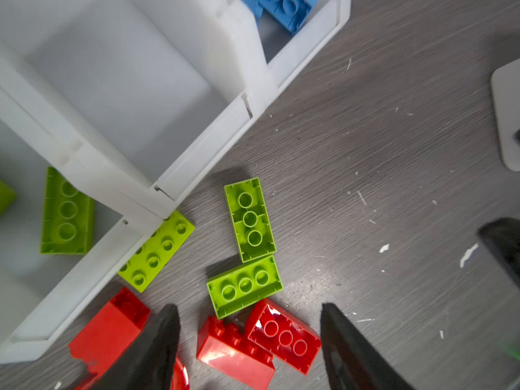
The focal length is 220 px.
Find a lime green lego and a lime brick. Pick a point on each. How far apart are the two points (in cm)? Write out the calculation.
Lime green lego: pixel (142, 268), depth ≈ 17.8 cm
Lime brick: pixel (251, 282), depth ≈ 20.0 cm
Difference in the image plane ≈ 8.9 cm
Depth difference = 20.0 - 17.8 = 2.2 cm
Distance = sqrt(difference in the image plane^2 + depth difference^2) = sqrt(8.9^2 + 2.2^2) = 9.2 cm
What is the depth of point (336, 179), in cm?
23.5
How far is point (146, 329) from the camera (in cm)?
7.5
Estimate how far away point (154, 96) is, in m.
0.20
